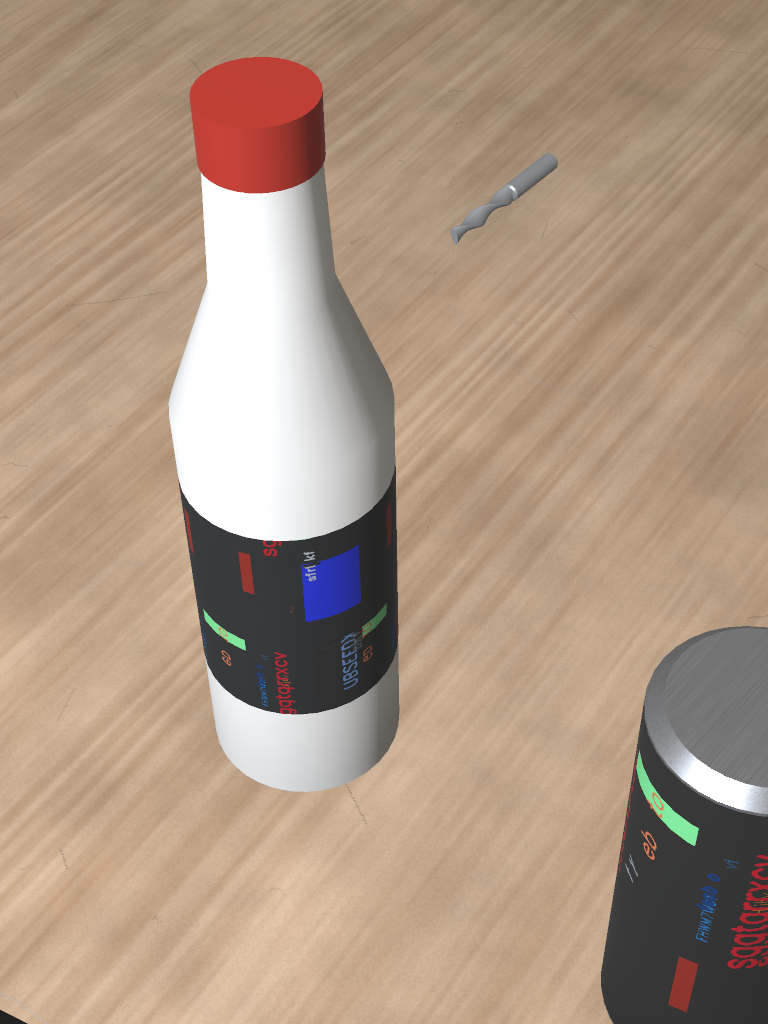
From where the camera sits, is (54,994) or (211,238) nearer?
(211,238)

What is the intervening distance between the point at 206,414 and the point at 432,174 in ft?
1.19

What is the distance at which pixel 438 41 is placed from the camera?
0.83m

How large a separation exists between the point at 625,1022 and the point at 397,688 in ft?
0.41

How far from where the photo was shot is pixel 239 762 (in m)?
0.52

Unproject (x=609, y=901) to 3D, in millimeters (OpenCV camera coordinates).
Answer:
(67, 115, 484)

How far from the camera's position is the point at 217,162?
0.37 meters

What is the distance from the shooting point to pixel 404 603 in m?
0.57

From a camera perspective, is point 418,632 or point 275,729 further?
point 418,632

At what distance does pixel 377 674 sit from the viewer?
0.49m

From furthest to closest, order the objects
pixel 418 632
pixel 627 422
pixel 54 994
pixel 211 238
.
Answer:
1. pixel 627 422
2. pixel 418 632
3. pixel 54 994
4. pixel 211 238

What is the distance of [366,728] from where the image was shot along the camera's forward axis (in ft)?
1.65

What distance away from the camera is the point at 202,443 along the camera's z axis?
0.42m

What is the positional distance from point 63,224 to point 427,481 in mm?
228

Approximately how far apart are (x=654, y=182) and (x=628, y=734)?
0.31 meters

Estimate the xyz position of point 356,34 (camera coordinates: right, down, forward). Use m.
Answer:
(-0.014, -0.244, 0.835)

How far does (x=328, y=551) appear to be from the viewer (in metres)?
0.44

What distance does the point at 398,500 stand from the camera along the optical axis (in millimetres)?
602

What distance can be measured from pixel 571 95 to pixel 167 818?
1.444ft

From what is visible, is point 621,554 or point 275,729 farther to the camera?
point 621,554

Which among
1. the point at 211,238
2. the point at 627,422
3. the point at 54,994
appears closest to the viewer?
the point at 211,238

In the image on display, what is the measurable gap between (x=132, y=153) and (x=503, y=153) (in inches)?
6.80

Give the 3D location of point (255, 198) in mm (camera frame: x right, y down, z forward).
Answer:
(-29, -71, 372)
